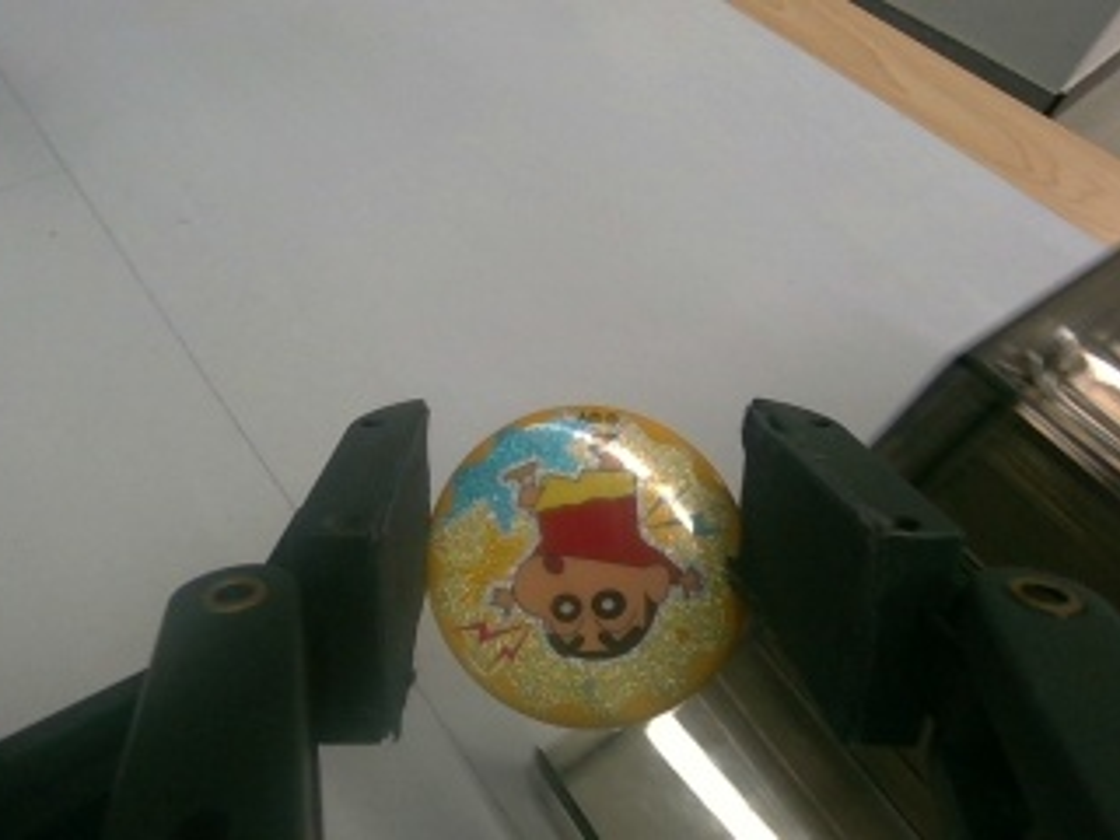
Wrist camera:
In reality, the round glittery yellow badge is 3.3 cm wide.
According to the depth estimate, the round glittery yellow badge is 8.6 cm from the camera.
